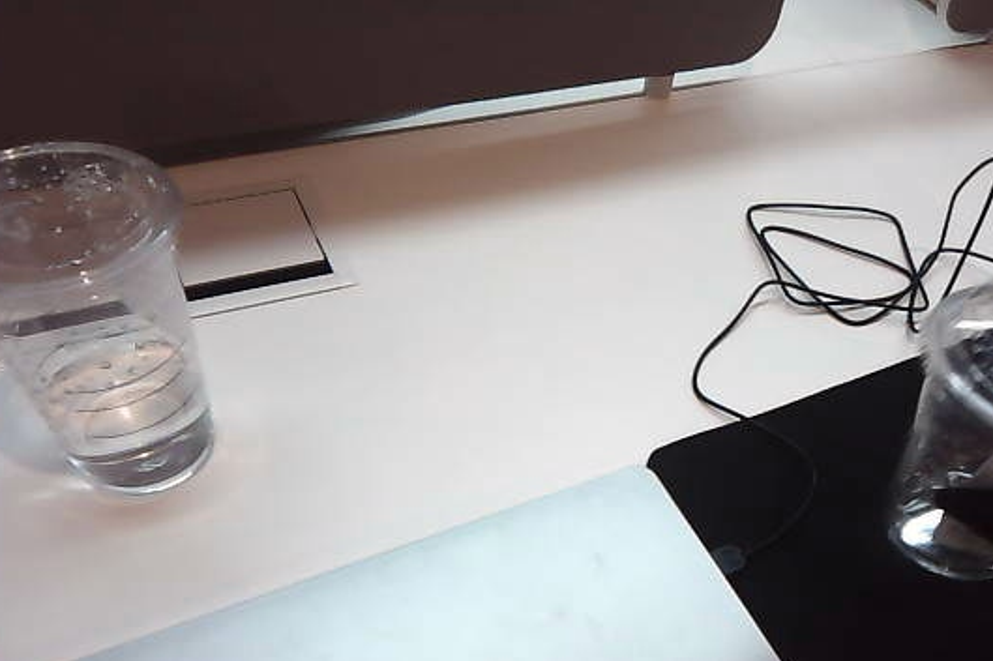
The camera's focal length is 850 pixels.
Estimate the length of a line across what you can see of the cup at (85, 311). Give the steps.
Real span ≈ 15.9 cm
Edges: (61, 142), (111, 489)
Span in pixels = √((111 - 61)² + (489 - 142)²) = 351 px
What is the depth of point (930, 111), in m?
0.78
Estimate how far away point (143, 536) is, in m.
0.41
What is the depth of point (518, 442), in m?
0.47
